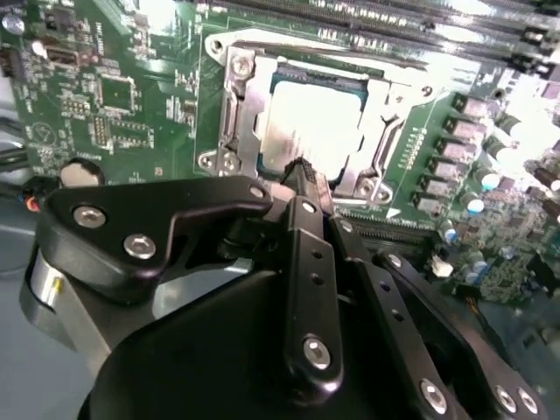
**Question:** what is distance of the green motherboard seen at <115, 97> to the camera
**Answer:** 165 millimetres

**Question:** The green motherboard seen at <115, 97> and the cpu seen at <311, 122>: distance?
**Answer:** 95 millimetres

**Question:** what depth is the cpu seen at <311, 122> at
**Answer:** 158 millimetres

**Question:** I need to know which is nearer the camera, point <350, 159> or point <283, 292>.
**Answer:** point <283, 292>

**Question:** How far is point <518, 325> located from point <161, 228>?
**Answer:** 227 millimetres

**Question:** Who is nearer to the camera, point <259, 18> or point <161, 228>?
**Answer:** point <161, 228>

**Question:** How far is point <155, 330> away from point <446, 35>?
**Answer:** 151 millimetres

